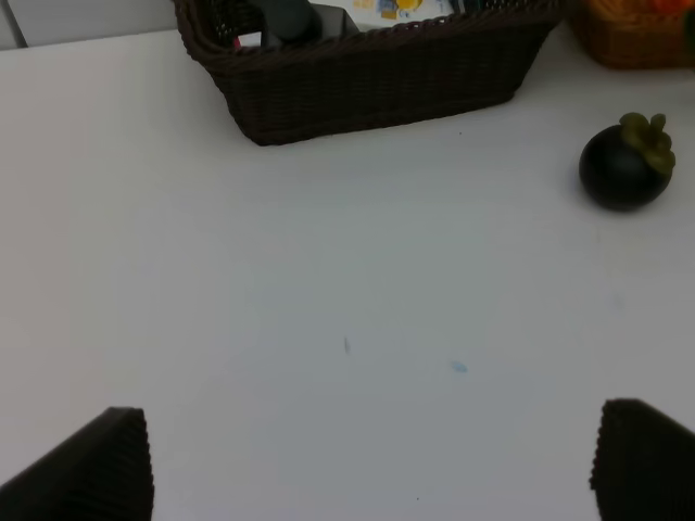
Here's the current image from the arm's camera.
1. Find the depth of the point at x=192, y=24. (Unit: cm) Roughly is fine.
48 centimetres
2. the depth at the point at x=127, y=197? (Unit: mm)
498 millimetres
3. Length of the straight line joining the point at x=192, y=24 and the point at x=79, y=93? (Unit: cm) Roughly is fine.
15 centimetres
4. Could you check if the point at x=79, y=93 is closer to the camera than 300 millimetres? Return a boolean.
false
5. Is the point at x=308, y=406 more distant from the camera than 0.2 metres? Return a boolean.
true
